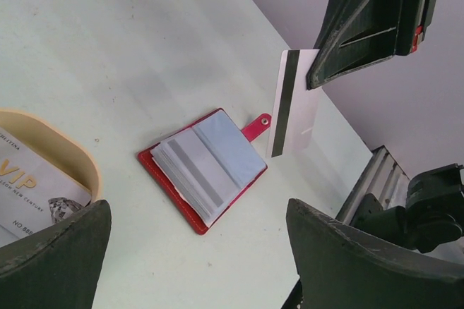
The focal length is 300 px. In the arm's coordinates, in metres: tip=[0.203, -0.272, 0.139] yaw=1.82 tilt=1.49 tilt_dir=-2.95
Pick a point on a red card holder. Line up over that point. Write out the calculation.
Red card holder: pixel (258, 125)
Where the gripper would land: (110, 271)
Offset right in the picture ~ 0.169 m
Offset up in the picture ~ 0.221 m
Picture right, in the arm's axes = (cos(yaw), sin(yaw)) = (cos(1.82), sin(1.82)) = (-0.247, 0.969)
Picture up, in the arm's axes = (-sin(yaw), cos(yaw)) = (-0.969, -0.247)
Move = offset right * picture right + offset up * picture up = 0.169 * (-0.247, 0.969) + 0.221 * (-0.969, -0.247) = (-0.256, 0.109) m
Goal = tip + move = (0.203, -0.272) + (-0.256, 0.109) = (-0.053, -0.163) m
Length of the move = sqrt((-0.256)**2 + 0.109**2) = 0.278 m
Lined up to begin with (within 0.02 m)? 0.278 >= 0.02, so no
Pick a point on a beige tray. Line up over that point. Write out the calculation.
Beige tray: pixel (51, 144)
Where the gripper would land: (110, 271)
Offset right in the picture ~ -0.071 m
Offset up in the picture ~ 0.076 m
Picture right, in the arm's axes = (cos(yaw), sin(yaw)) = (cos(1.82), sin(1.82)) = (-0.247, 0.969)
Picture up, in the arm's axes = (-sin(yaw), cos(yaw)) = (-0.969, -0.247)
Move = offset right * picture right + offset up * picture up = -0.071 * (-0.247, 0.969) + 0.076 * (-0.969, -0.247) = (-0.056, -0.088) m
Goal = tip + move = (0.203, -0.272) + (-0.056, -0.088) = (0.147, -0.360) m
Length of the move = sqrt((-0.056)**2 + (-0.088)**2) = 0.104 m
Lined up to begin with (within 0.02 m)? 0.104 >= 0.02, so no
